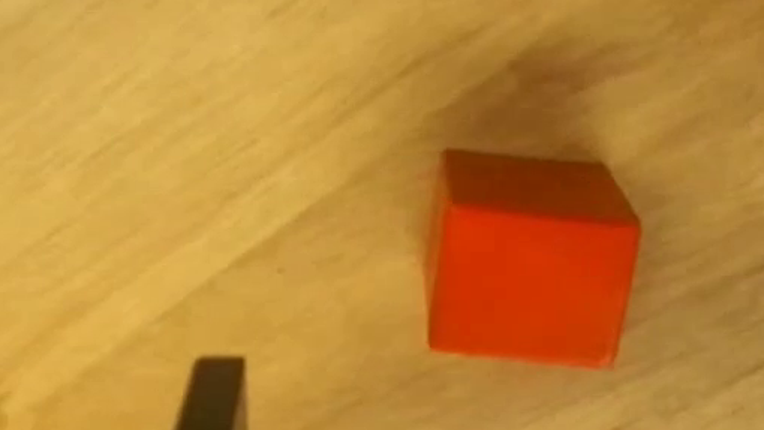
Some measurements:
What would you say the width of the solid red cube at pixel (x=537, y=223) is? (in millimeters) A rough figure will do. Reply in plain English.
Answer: To grasp the solid red cube at pixel (x=537, y=223), the gripper must open about 35 millimetres.
